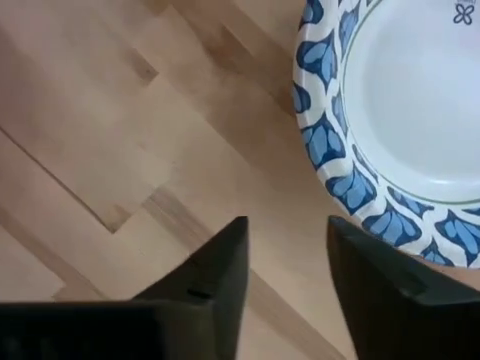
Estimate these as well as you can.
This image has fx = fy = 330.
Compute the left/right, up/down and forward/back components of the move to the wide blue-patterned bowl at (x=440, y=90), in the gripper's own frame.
8.9cm right; 3.8cm up; 9.4cm forward
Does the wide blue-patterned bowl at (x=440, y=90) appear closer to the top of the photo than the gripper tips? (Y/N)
Y
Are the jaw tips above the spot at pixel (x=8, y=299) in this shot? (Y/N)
Y
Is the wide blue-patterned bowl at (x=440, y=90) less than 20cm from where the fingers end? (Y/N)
Y
